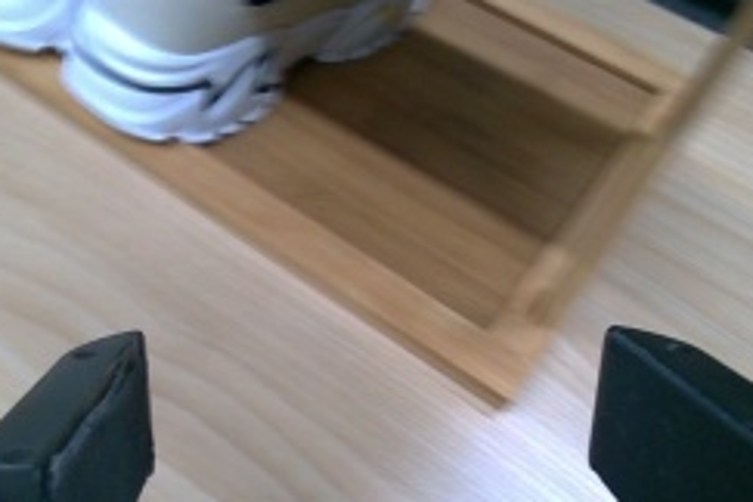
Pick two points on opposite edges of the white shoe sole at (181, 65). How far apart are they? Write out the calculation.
Real size ≈ 16.6 cm
Edges: (63, 80), (395, 40)
Size in the image = √((395 - 63)² + (80 - 40)²) = 334 px
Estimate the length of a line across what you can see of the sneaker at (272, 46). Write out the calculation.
Real size ≈ 15.4 cm
Edges: (72, 46), (385, 46)
Size in the image = 385 - 72 = 313 px
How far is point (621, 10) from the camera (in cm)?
39.1
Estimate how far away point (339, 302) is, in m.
0.266
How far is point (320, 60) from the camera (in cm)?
33.3
